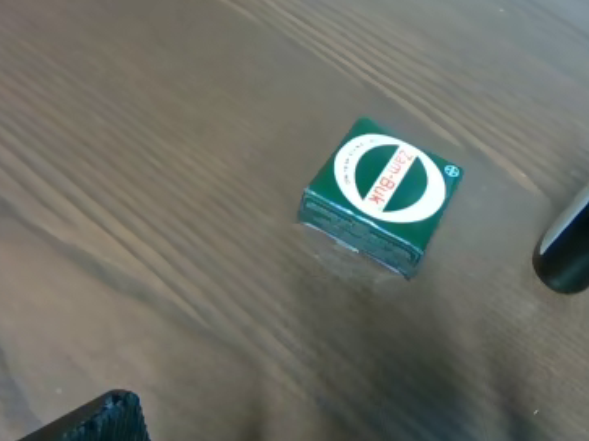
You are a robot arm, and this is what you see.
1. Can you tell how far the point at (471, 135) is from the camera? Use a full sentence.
Along the camera's viewing axis, the point at (471, 135) is 0.322 m out.
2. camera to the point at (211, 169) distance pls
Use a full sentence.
The distance between the camera and the point at (211, 169) comes out to 0.277 m.
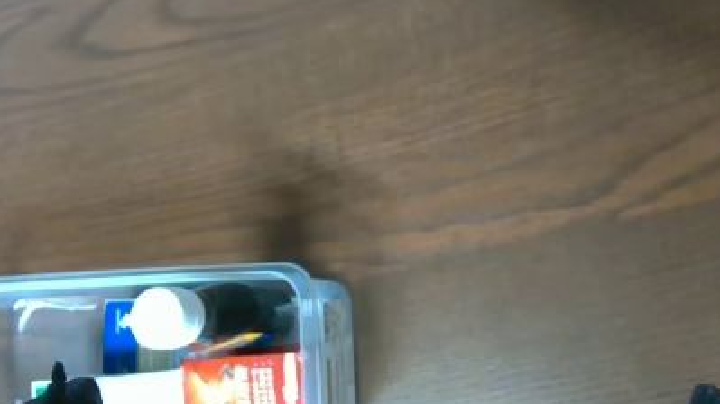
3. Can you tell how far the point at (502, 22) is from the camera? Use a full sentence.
Along the camera's viewing axis, the point at (502, 22) is 0.389 m out.
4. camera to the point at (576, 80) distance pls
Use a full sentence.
The distance between the camera and the point at (576, 80) comes out to 0.369 m.
